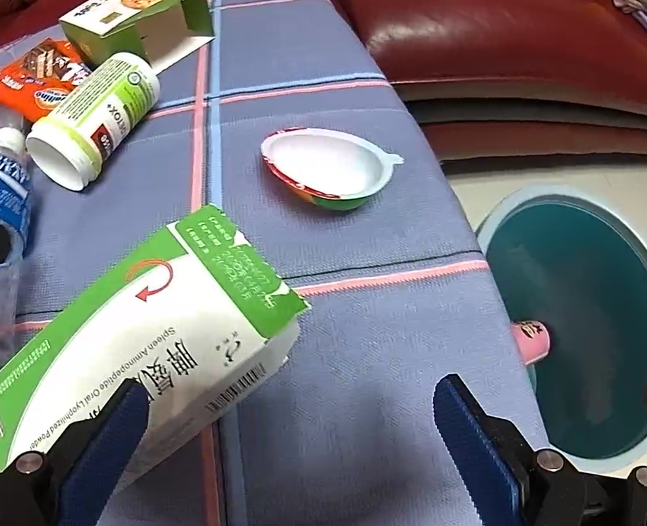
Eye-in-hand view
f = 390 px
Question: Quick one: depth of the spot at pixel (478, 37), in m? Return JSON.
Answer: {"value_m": 0.46}

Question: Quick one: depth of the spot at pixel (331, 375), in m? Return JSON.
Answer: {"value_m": 0.17}

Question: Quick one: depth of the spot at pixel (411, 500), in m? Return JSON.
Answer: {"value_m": 0.14}

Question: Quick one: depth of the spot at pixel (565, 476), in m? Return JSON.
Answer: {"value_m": 0.06}

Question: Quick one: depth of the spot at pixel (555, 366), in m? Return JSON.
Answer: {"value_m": 0.41}

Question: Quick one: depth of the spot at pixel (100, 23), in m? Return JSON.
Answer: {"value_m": 0.21}

